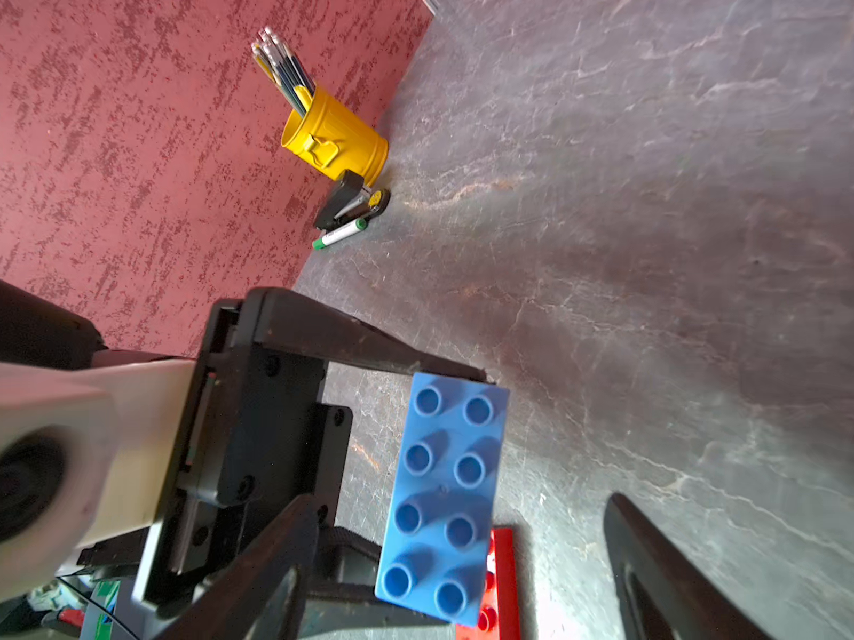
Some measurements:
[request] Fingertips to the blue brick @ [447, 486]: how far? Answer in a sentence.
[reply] The fingertips are 0.013m from the blue brick @ [447, 486].
